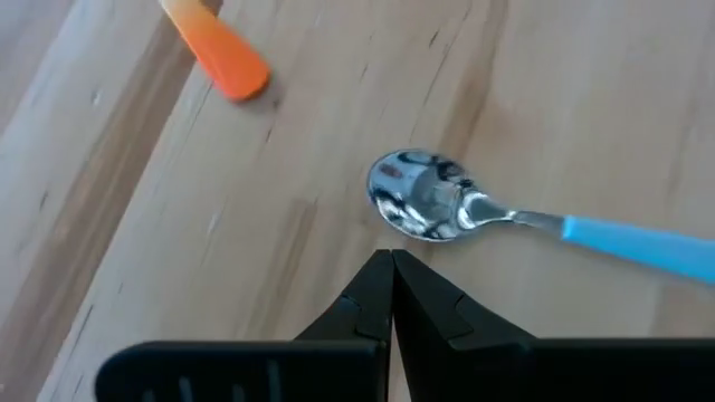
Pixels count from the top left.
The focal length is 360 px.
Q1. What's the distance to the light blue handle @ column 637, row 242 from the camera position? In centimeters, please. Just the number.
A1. 11.7

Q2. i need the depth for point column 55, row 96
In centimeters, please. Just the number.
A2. 11.2

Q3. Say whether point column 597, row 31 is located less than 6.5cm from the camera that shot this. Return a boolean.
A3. false

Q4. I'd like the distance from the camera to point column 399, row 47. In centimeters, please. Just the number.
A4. 12.4

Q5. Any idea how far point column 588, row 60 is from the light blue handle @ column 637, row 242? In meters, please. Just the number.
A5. 0.067

